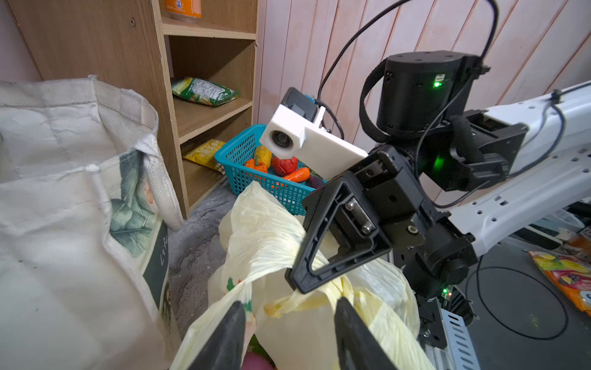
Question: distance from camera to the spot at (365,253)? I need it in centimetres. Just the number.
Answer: 15.6

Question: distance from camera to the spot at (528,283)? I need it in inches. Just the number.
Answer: 18.3

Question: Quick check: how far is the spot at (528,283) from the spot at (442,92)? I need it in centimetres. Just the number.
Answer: 58.5

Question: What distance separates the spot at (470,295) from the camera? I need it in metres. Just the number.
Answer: 0.419

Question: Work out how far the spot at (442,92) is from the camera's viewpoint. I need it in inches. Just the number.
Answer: 6.2

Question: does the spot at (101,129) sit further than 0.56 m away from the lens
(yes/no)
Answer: No.

